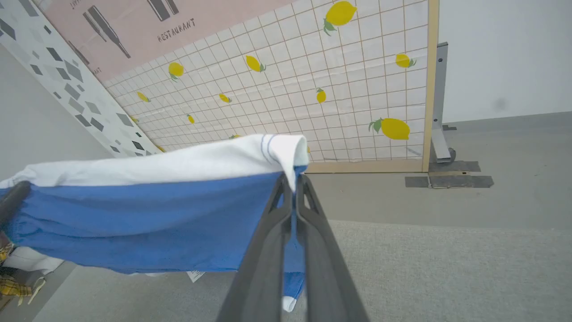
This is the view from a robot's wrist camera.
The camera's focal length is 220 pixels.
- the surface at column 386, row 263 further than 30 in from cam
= nope
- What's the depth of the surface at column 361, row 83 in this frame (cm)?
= 61.8
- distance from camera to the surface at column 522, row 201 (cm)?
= 57.6
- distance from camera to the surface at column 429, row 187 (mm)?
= 724
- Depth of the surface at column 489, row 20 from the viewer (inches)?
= 20.5
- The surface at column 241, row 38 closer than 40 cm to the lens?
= nope
